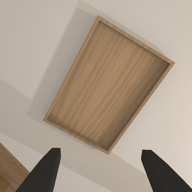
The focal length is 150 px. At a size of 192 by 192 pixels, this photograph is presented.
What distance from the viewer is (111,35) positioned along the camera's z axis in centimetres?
24.6

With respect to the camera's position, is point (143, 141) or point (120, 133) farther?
point (143, 141)

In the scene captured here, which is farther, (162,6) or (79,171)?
(79,171)

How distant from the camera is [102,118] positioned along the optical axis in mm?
287

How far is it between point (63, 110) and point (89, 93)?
0.059m

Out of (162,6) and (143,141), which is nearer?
(162,6)

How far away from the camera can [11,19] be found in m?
0.241

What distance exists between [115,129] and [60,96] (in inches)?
4.72

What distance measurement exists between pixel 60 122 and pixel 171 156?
0.229 metres

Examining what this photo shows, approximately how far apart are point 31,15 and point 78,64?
106 millimetres

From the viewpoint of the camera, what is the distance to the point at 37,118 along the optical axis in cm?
29.1

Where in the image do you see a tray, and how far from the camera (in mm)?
[107, 86], 270 mm

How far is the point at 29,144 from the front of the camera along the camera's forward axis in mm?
307

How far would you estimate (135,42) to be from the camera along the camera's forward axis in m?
0.242

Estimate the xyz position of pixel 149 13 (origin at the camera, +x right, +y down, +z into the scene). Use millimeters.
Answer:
(82, -127, 241)

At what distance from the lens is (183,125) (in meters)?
0.294

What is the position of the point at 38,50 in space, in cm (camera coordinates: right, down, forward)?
(-9.8, -7.8, 25.5)

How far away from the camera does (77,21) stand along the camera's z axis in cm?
24.3
